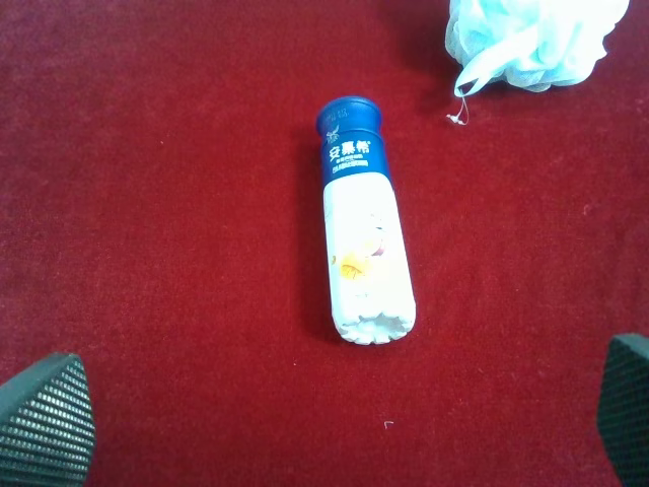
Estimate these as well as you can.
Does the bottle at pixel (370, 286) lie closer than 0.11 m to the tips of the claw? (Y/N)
N.
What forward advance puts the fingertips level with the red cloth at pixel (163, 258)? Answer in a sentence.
The gripper's remaining advance to be level with the red cloth is 0.28 m.
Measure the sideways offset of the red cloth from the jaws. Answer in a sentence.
The sideways correction needed to align the end effector with the red cloth is 0.11 m left.
